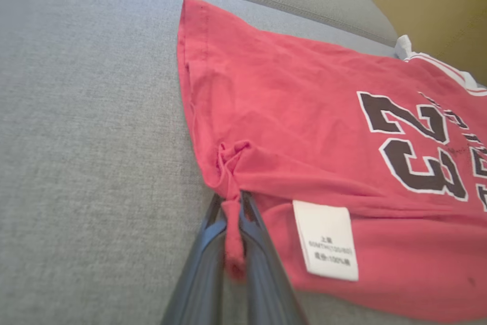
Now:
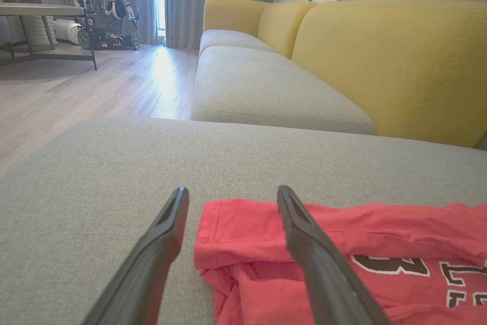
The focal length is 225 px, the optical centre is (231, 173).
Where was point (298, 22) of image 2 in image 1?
out of view
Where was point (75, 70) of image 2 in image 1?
out of view
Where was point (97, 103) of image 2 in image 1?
out of view
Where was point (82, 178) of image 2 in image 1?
out of view
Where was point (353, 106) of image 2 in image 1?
[383, 17]
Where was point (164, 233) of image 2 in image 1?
on the gripper
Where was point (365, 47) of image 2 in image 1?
out of view
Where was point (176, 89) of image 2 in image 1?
out of view
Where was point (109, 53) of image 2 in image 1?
out of view
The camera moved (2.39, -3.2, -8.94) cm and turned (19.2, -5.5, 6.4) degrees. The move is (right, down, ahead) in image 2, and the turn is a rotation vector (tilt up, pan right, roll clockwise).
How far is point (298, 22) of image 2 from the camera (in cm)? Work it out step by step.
Match in image 1: out of view, so can't triangulate
Depth ~ 148.7 cm
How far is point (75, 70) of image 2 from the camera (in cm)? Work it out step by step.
Match in image 1: out of view, so can't triangulate
Depth ~ 187.3 cm
